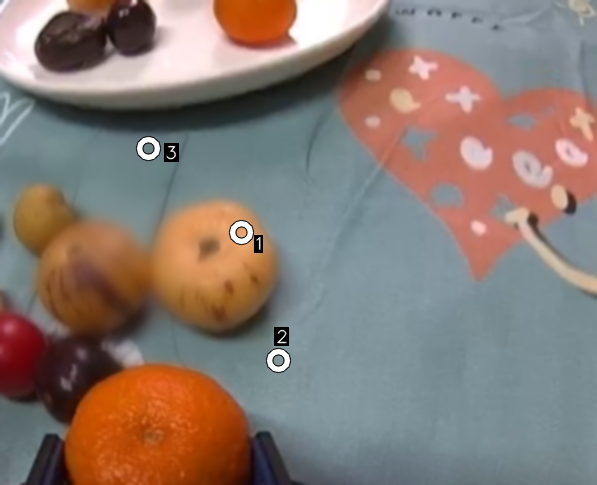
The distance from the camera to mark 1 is 16.8 centimetres.
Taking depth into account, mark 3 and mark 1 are 8.5 centimetres apart.
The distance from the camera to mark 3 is 22.4 centimetres.
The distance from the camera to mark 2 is 16.9 centimetres.
